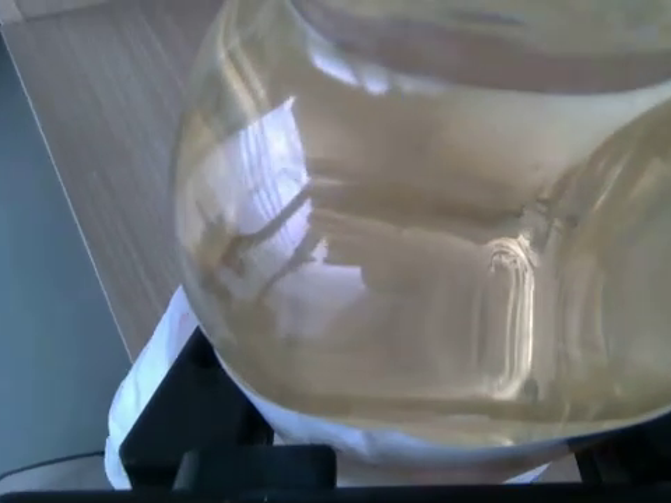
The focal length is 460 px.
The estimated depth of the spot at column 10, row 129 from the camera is 128.1cm.
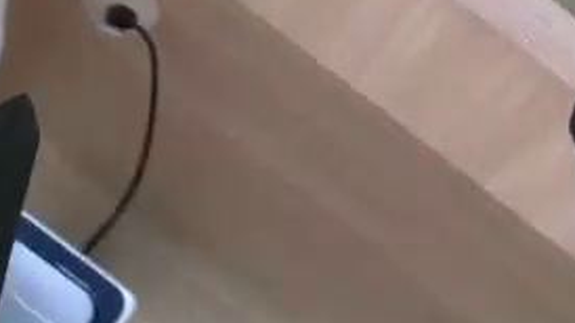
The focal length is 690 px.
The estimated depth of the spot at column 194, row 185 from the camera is 48.4cm.
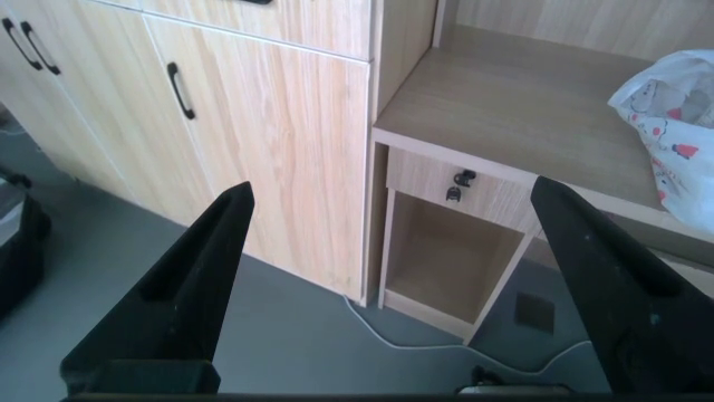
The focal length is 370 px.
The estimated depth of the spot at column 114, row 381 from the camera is 6.4cm.
